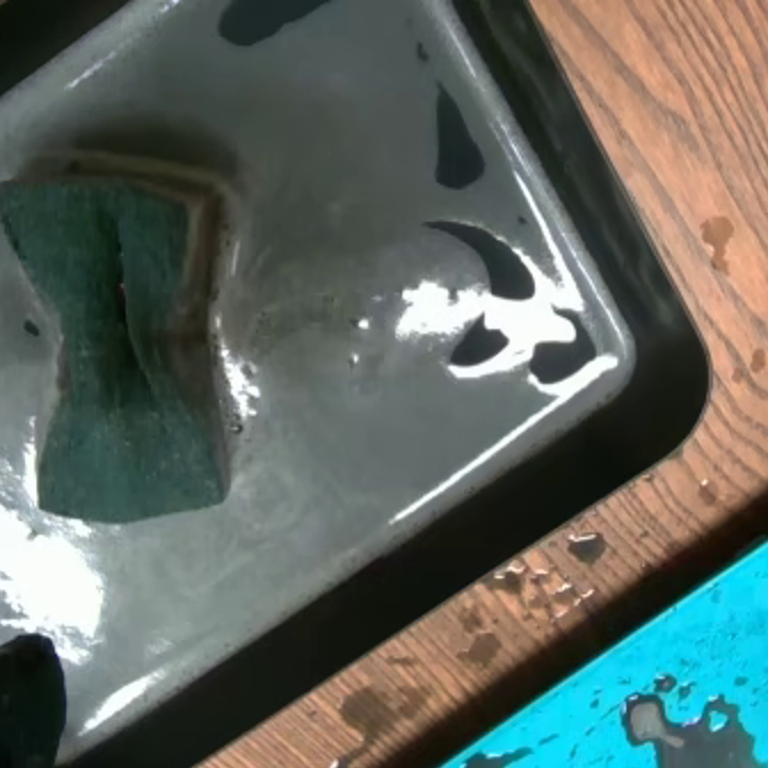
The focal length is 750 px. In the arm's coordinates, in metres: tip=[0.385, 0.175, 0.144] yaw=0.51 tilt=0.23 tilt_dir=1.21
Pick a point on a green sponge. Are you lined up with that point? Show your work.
Green sponge: pixel (108, 232)
Spot straight below the gripper: (339, 381)
Gap right in the image ≈ -0.056 m
Gap up in the image ≈ 0.049 m
Image right, in the arm's axes = (cos(yaw), sin(yaw)) = (cos(0.51), sin(0.51)) = (0.873, 0.488)
Image up, in the arm's axes = (-sin(yaw), cos(yaw)) = (-0.488, 0.873)
Move = gap right × image right + gap up × image up = -0.056 × (0.873, 0.488) + 0.049 × (-0.488, 0.873) = (-0.073, 0.015) m
New position = tip + move = (0.385, 0.175) + (-0.073, 0.015) = (0.312, 0.190) m
Distance to move = √((-0.073)² + 0.015²) = 0.075 m
Lined up (within 0.02 m)? 0.075 ≥ 0.02, so no
